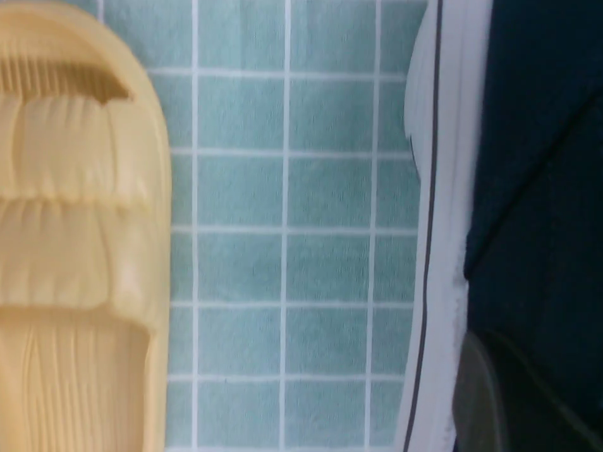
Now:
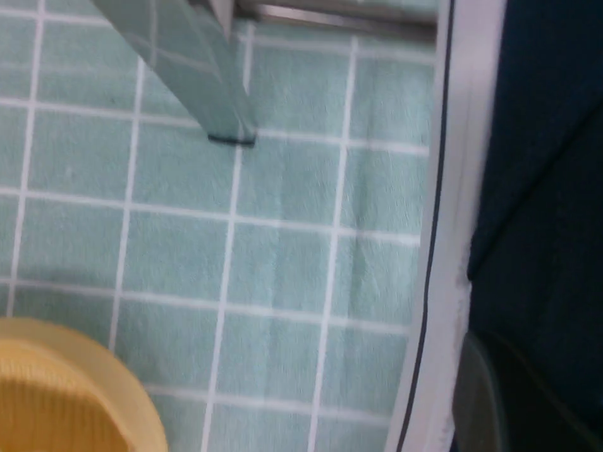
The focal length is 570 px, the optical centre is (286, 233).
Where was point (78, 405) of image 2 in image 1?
[79, 78]
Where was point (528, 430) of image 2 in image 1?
on the gripper
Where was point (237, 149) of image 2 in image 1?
out of view
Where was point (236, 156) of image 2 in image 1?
out of view
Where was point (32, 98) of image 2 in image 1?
out of view
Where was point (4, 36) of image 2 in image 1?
out of view
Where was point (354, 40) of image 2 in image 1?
out of view
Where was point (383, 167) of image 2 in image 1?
out of view
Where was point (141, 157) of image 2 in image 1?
out of view
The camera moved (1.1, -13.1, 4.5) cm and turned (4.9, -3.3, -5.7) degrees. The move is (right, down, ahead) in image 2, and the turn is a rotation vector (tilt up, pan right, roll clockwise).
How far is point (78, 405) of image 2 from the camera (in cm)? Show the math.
Same point in image 1: (79, 78)
Lens distortion: small
Corrected for the turn = (79, 78) rotated by (-4.9, 3.3, 5.7) degrees = (132, 114)
Parallax in y = 114 - 405 = -291 px
Pixels from centre = 114 - 233 = -119 px
Depth = (focal length · move down - pixels from centre · move ahead) / parallax = (570 · (-13.1) - (-119) · 4.5) / (-291) = (-7467 - (-535.5)) / (-291) = -6931.5 / (-291) = 23.8 cm
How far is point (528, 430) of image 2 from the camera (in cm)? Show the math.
Same point in image 1: it moves with the camera, so can't triangulate
Depth by eye ≈ 8.4 cm
